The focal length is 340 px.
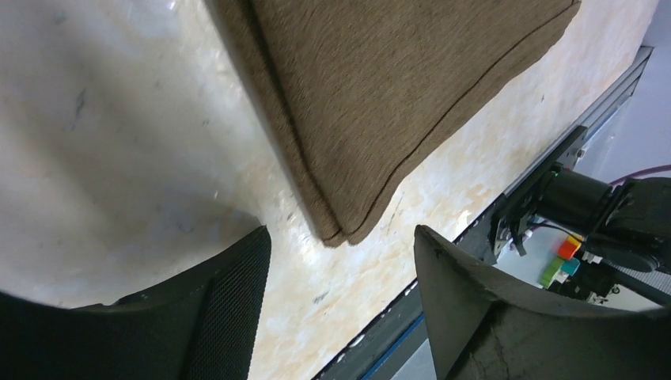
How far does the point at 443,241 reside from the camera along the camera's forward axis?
0.400ft

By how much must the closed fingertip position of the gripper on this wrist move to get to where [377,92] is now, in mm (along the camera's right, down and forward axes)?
(17, -65, 9)

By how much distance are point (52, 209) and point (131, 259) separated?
0.030m

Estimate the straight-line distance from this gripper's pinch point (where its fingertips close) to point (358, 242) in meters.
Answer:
0.054

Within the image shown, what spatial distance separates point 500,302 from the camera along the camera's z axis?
2.70 inches

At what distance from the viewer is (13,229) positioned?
0.090m

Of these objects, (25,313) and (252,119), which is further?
(252,119)

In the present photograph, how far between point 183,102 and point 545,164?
1.302 ft

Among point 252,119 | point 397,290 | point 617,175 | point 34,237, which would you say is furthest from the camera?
point 617,175

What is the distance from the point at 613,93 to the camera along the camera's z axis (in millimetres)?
472

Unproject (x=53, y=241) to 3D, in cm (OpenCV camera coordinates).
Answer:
(-8.3, 1.5, 9.8)

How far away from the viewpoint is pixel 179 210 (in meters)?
0.119

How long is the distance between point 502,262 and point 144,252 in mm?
427

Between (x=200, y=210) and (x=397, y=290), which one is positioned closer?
(x=200, y=210)

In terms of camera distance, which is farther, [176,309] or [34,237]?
[34,237]

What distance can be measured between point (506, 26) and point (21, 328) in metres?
0.246

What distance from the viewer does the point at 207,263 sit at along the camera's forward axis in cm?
10.1

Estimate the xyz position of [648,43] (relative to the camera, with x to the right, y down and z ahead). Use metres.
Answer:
(0.458, -0.218, 0.505)

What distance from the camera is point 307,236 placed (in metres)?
0.173

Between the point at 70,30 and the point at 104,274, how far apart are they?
74 millimetres

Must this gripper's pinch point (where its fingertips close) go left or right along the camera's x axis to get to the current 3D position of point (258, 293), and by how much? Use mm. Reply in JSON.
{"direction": "left", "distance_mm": 31}

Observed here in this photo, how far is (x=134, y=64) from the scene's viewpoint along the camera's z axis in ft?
0.301

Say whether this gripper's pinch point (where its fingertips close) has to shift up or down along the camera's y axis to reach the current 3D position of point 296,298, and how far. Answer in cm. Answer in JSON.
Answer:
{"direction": "down", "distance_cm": 4.1}

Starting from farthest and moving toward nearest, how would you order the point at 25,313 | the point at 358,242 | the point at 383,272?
1. the point at 383,272
2. the point at 358,242
3. the point at 25,313

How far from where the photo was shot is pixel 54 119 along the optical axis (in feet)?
0.281

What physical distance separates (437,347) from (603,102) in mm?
503

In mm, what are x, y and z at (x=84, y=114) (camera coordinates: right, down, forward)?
(-68, -20, 89)
